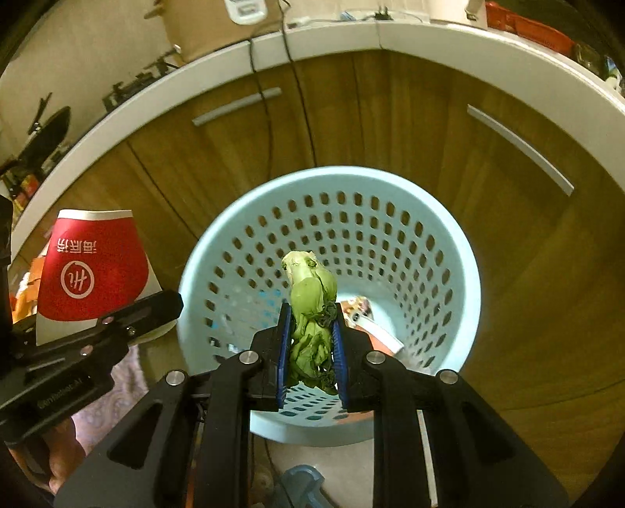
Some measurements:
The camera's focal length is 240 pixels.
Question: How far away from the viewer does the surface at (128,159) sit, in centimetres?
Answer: Around 30.5 cm.

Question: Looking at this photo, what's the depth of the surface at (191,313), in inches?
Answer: 7.8 in, roughly.

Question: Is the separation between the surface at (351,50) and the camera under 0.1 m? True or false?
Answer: false

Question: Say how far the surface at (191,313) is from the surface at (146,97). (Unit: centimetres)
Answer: About 31.7 cm.

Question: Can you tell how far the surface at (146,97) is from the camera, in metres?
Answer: Somewhere near 0.234 m.

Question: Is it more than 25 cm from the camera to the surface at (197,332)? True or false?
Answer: false

